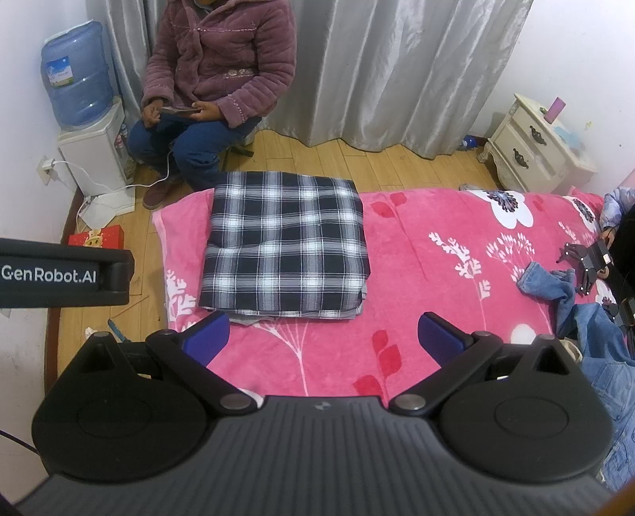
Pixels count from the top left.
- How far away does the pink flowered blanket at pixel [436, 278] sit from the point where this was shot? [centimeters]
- 57 centimeters
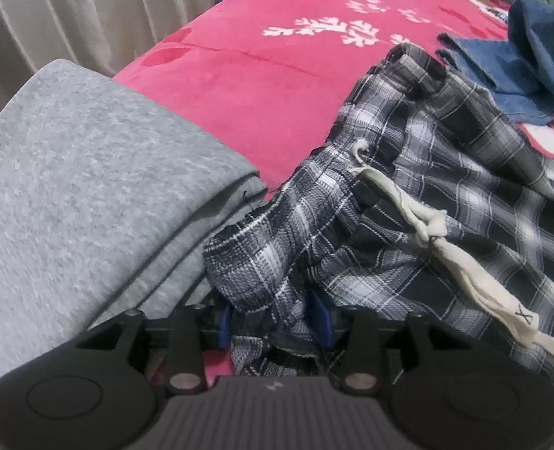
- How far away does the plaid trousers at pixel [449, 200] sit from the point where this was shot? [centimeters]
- 18 centimeters
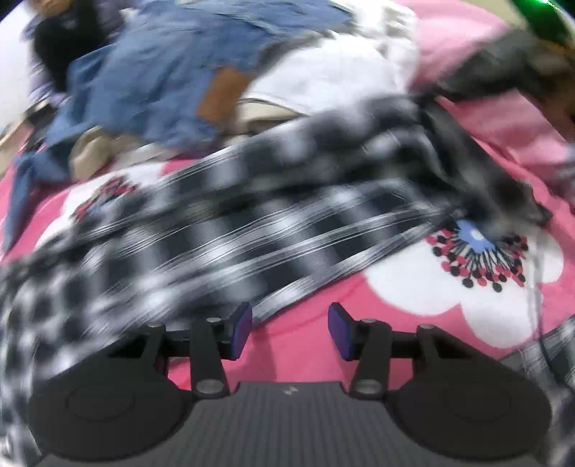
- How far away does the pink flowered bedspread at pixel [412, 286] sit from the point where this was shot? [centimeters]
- 19 centimeters
